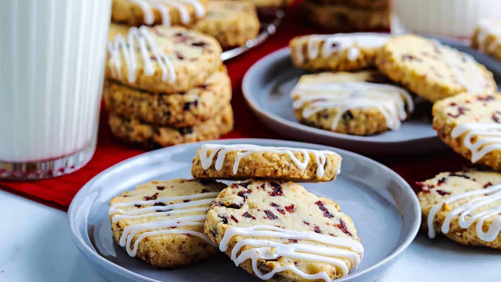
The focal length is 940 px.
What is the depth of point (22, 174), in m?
0.438
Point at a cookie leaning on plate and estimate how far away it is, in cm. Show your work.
Position in the image: (264, 163)
Edges: (192, 160), (339, 165)
Apparent size = sqrt((339 - 192)^2 + (165 - 160)^2) = 147 px
Real size: about 6.0 cm
Distance = focal length * real size / apparent size = 940 * 6.0 / 147 = 38.4 cm
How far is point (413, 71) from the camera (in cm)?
47.8
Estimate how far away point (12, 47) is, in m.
0.406
